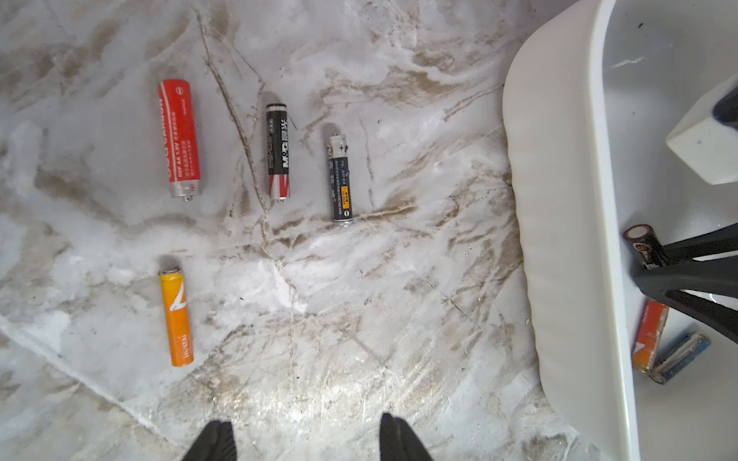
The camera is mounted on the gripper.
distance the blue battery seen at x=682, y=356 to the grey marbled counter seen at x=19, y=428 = 38.5 cm
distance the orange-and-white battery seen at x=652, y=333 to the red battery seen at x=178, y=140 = 29.9 cm
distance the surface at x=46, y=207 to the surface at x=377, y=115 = 16.2 cm
